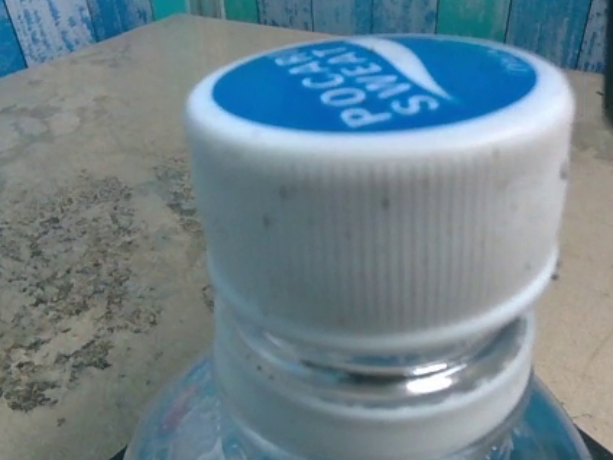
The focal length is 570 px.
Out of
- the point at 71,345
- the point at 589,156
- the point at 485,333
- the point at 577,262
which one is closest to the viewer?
the point at 485,333

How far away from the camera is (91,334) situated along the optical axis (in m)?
0.258

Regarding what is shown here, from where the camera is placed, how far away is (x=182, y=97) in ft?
1.627

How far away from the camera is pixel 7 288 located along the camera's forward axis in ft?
0.943

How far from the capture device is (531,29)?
0.605 meters

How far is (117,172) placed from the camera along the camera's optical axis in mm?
385

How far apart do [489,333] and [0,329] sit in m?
0.257

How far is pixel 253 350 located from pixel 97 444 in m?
0.171

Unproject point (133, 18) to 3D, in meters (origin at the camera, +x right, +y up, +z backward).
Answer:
(-0.202, 0.249, -0.694)

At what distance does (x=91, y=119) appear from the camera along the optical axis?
462 mm

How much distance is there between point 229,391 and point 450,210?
3.9 cm

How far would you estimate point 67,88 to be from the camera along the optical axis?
20.39 inches

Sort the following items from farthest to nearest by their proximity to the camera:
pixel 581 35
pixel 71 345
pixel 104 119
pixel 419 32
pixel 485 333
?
pixel 419 32, pixel 581 35, pixel 104 119, pixel 71 345, pixel 485 333

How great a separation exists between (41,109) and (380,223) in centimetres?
49.1

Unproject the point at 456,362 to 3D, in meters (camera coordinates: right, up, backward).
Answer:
(0.018, -0.015, -0.064)

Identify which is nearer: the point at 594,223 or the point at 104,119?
the point at 594,223

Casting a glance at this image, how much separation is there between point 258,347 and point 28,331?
9.03 inches

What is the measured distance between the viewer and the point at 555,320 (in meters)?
0.253

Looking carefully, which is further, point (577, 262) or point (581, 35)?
point (581, 35)

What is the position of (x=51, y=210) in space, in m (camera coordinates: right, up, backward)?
(-0.150, 0.011, -0.348)

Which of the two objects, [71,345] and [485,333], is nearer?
[485,333]

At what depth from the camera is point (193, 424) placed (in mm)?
80

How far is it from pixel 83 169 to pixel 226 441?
34.9 cm
